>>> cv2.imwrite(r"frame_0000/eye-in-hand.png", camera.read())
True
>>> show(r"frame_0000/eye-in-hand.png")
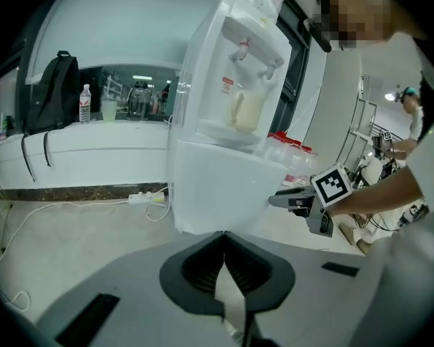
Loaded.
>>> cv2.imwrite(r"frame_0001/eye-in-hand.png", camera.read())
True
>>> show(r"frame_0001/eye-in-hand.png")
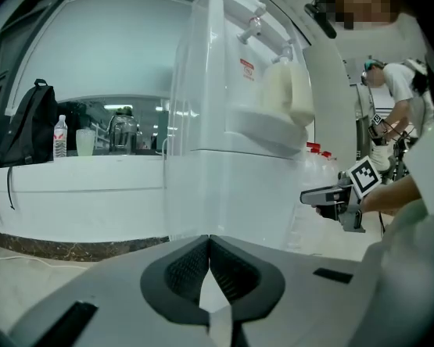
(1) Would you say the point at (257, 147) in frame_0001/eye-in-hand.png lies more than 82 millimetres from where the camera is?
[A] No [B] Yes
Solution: [B] Yes
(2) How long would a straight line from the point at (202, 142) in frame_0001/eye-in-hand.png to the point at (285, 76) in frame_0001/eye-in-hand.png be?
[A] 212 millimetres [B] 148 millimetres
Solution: [B] 148 millimetres
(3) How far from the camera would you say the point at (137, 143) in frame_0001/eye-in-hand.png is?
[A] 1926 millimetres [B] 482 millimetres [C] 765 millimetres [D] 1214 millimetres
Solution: [B] 482 millimetres
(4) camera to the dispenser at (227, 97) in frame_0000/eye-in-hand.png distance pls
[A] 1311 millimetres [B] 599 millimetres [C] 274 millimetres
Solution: [C] 274 millimetres
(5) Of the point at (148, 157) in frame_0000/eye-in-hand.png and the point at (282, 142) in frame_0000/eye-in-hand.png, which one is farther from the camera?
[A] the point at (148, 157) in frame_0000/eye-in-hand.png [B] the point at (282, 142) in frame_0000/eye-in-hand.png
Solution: [B] the point at (282, 142) in frame_0000/eye-in-hand.png
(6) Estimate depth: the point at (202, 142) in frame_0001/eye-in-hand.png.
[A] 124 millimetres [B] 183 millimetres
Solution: [A] 124 millimetres
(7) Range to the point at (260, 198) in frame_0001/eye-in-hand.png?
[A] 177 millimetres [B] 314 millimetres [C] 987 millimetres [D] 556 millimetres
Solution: [A] 177 millimetres
